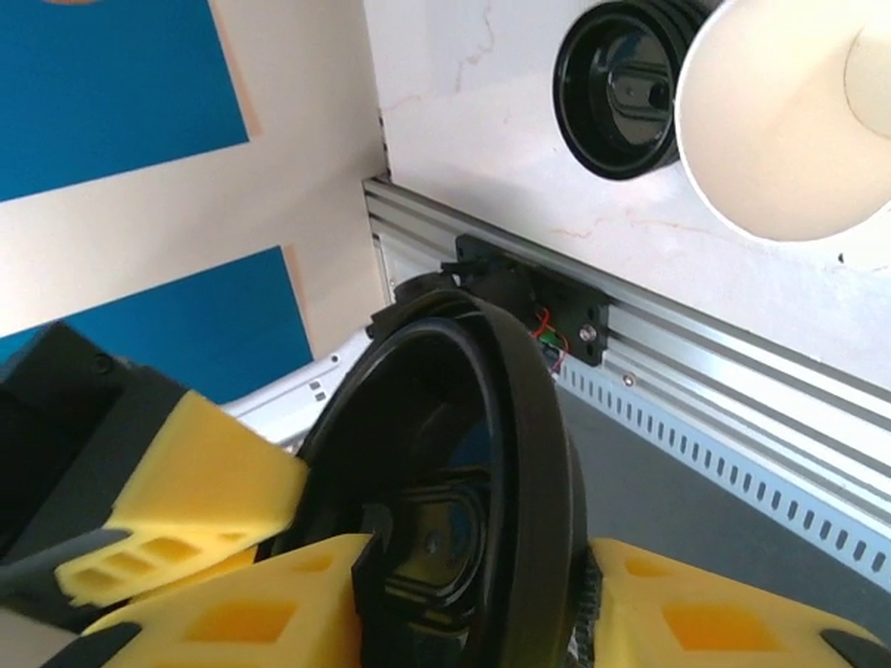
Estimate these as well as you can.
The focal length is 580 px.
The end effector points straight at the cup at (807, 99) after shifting 15 cm right and 6 cm up.
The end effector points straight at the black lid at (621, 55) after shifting 8 cm right and 8 cm up.
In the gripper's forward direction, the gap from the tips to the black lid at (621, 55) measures 28 cm.
